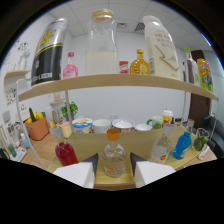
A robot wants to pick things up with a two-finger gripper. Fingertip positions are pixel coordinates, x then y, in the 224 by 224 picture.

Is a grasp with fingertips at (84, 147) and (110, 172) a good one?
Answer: No

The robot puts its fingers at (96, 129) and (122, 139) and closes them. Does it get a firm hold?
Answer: No

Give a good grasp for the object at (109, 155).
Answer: [[98, 149], [128, 148]]

